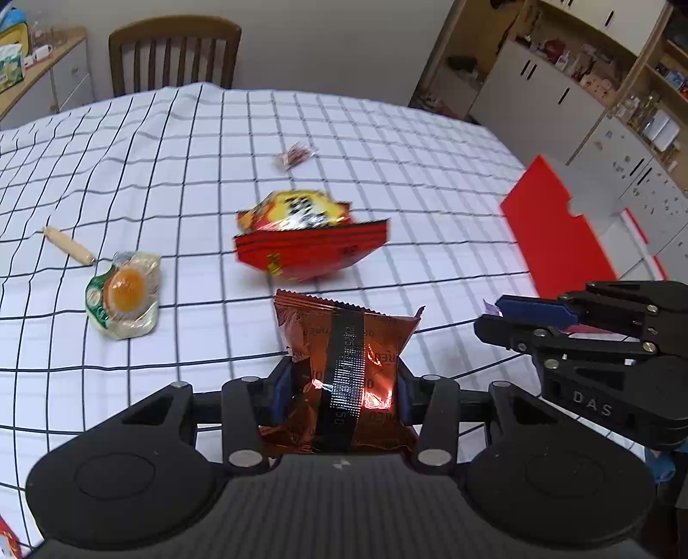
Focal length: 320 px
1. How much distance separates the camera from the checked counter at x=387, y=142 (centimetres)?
42.3
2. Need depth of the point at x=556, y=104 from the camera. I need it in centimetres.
149.3
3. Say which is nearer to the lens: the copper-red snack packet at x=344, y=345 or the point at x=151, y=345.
copper-red snack packet at x=344, y=345
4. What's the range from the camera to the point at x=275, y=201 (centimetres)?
22.1
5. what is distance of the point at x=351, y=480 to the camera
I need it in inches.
2.1
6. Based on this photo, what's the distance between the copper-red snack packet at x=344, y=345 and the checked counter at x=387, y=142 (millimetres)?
380
